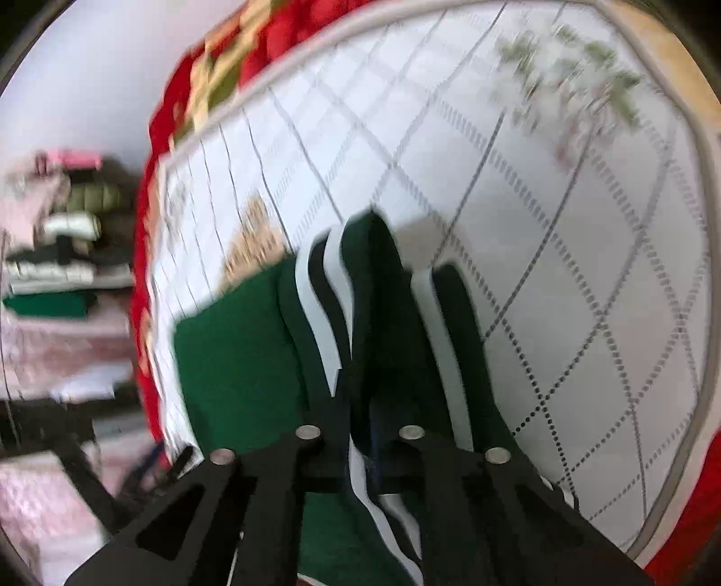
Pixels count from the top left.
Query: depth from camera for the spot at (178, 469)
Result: 17.4 centimetres, roughly.
